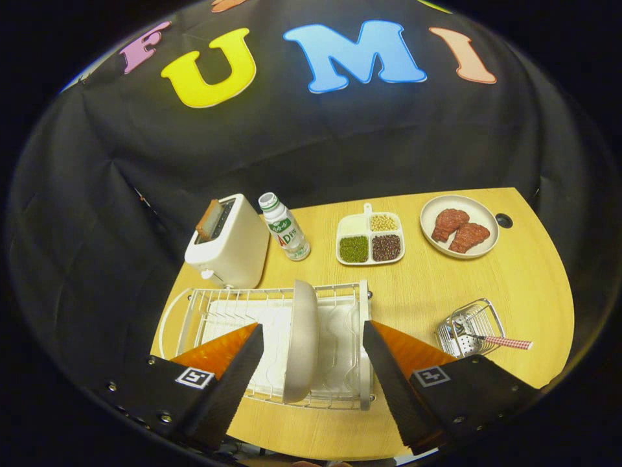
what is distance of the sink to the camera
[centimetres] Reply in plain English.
This photo doesn't show any sink.
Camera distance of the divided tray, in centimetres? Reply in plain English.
The divided tray sits about 48.1 cm away.
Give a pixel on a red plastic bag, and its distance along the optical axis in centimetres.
No red plastic bag in view, so I can't say.
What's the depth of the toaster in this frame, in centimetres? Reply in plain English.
Roughly 40.3 cm from the viewpoint.
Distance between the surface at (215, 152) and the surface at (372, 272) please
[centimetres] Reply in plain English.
Best guess: 63.3 cm.
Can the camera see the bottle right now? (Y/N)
Y
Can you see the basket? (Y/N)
Y
